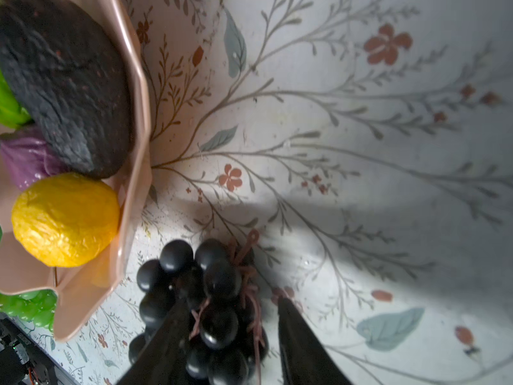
**Question:** From fingertips to the dark wrinkled avocado located at column 61, row 63, what's the distance?
**Answer:** The separation between the fingertips and the dark wrinkled avocado located at column 61, row 63 measures 137 mm.

**Question:** Tell me the distance between the camera and the fruit bowl located at column 16, row 276.
**Answer:** The distance from the camera to the fruit bowl located at column 16, row 276 is 171 mm.

**Question:** Give the lateral move that would center the gripper on the small yellow fruit located at column 65, row 214.
**Answer:** The horizontal offset in the image from the tool tip to the small yellow fruit located at column 65, row 214 is 92 mm left.

**Question:** lateral delta fingertips to the fruit bowl located at column 16, row 276
**Answer:** Measured left/right from the fingertips, the fruit bowl located at column 16, row 276 sits 176 mm left.

**Question:** Would the small yellow fruit located at column 65, row 214 remain out ahead of the end effector after it moves 60 mm forward?
**Answer:** no

**Question:** In camera terms, does the TCP go up or down to point at the small yellow fruit located at column 65, row 214?
**Answer:** In the wrist camera frame, the gripper points at the small yellow fruit located at column 65, row 214 by going up.

